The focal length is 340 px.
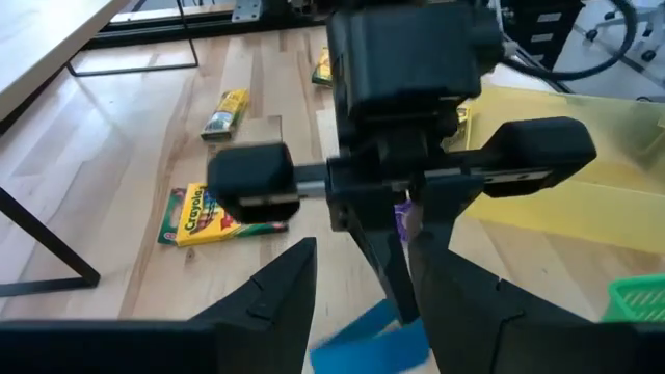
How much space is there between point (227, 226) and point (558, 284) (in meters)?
0.276

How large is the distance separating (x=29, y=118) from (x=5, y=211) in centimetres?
35.4

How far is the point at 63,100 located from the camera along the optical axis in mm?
490

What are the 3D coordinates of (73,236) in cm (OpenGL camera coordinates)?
(-24.7, -4.3, -31.3)

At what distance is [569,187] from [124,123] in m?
0.500

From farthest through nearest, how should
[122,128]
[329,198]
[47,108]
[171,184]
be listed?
[47,108], [122,128], [171,184], [329,198]

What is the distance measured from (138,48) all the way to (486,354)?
71.9 cm

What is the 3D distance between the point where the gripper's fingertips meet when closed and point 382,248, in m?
0.053

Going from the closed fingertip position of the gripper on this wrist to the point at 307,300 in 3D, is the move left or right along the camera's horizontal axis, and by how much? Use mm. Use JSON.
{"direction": "left", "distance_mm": 17}

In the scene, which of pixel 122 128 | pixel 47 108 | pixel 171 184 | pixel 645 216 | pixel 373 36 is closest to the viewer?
pixel 373 36

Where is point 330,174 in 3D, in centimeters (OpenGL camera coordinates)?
(-0.2, 0.8, -16.4)

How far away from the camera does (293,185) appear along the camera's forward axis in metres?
0.175

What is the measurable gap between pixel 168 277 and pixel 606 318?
31.6cm

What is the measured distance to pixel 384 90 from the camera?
0.121 m

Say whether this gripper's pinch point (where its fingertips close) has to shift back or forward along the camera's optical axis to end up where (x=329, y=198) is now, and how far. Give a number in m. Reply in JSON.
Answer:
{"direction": "forward", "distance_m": 0.050}

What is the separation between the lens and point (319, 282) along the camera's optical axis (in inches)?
10.62

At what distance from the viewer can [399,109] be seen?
5.32 inches

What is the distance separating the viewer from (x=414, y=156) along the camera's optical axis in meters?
0.160

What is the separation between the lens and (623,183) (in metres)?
0.326

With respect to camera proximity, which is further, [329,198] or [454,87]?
[329,198]

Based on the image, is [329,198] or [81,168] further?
[81,168]

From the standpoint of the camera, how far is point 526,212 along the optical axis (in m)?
0.280

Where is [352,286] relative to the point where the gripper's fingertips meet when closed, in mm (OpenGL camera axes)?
(4, -57, -157)

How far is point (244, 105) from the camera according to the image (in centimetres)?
44.1

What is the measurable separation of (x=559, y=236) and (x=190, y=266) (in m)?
0.318

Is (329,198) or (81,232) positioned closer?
(329,198)

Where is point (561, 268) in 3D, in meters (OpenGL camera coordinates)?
(0.181, -0.063, -0.267)
